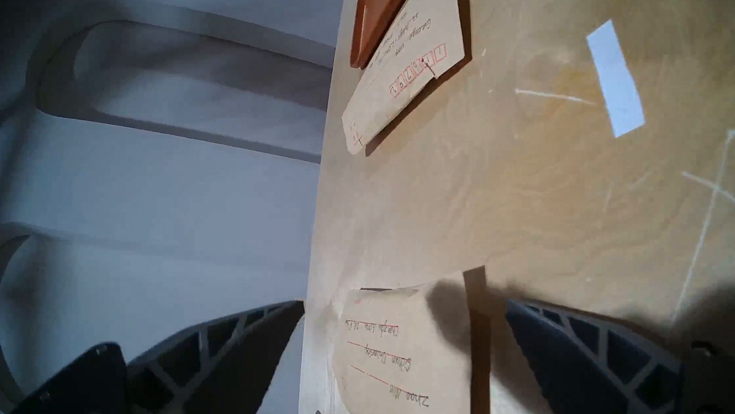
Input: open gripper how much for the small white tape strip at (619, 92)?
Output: Roughly 1.0 cm.
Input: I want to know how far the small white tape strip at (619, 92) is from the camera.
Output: Roughly 9.7 cm.
